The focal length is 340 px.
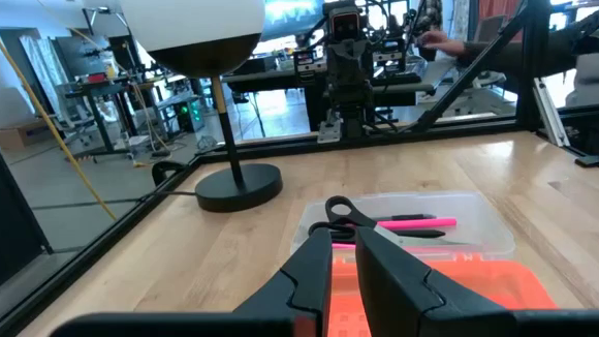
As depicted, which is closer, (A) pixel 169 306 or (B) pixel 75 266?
(A) pixel 169 306

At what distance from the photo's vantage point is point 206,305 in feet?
1.140

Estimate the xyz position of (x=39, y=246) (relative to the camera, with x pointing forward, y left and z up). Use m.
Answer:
(2.324, 1.792, -0.540)

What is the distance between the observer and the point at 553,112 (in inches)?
24.21

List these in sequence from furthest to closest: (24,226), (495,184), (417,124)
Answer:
(24,226) → (417,124) → (495,184)

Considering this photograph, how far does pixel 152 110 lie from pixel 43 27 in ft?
5.769

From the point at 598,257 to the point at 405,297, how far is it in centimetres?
37.9

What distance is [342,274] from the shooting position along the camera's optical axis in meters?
0.327

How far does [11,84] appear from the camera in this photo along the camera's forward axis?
4566mm

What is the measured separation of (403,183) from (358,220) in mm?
177

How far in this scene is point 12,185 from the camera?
2.188m

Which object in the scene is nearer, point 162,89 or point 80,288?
point 80,288

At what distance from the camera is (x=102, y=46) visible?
15.354ft

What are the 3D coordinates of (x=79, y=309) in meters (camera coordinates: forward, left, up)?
(0.374, 0.247, -0.158)

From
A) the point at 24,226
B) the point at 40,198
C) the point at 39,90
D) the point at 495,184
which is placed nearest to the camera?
the point at 495,184

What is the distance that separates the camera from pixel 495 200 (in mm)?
449

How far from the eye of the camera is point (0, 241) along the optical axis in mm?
2054

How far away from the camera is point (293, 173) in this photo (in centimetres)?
66.5

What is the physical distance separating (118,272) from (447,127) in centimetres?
67.0

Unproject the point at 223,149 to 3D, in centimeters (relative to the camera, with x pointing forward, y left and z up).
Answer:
(82.5, 18.4, 4.6)

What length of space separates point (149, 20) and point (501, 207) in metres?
0.521

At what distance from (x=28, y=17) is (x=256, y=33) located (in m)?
5.508
